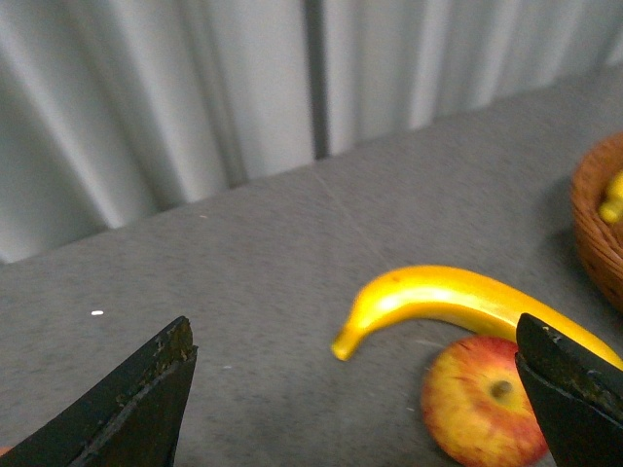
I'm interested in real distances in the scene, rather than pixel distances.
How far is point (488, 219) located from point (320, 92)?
0.23m

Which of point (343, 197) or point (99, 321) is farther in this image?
point (343, 197)

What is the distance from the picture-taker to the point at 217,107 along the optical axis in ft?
1.29

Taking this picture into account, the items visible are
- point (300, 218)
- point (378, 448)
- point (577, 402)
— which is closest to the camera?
point (577, 402)

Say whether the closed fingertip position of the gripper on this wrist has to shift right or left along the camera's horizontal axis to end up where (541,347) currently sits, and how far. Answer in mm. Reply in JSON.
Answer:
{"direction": "right", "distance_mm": 42}

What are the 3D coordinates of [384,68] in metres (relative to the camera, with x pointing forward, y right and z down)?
(0.455, 0.087, -0.201)

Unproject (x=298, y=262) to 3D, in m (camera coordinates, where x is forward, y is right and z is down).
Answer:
(0.365, -0.012, 0.022)

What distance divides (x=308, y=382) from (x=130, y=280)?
0.639 ft

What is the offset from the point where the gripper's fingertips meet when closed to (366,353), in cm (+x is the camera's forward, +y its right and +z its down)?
(19.2, 3.3, 6.5)

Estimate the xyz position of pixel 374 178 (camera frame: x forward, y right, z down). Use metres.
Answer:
(0.455, 0.074, -0.071)

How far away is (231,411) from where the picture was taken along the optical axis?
268 millimetres

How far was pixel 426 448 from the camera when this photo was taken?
24.4 centimetres

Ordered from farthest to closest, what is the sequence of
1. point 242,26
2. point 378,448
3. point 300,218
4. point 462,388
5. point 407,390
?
point 300,218, point 242,26, point 407,390, point 378,448, point 462,388

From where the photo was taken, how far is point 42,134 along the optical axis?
13.49 inches

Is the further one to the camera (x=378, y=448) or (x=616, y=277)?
(x=616, y=277)

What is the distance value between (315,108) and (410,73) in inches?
5.25

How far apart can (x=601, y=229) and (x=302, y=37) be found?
30.6 centimetres

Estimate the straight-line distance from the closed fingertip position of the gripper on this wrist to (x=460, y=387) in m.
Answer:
0.14

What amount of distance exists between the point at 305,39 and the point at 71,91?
21.2 cm

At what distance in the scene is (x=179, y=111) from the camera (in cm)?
35.9

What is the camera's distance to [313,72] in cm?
41.0

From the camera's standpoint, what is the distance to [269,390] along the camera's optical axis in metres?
0.28

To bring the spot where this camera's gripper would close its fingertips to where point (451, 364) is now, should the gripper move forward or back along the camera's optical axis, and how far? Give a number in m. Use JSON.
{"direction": "forward", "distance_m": 0.118}

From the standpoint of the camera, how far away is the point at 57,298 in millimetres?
349

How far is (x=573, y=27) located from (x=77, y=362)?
2.378ft

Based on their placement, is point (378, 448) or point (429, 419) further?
point (378, 448)

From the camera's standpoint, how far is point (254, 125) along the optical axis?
426 mm
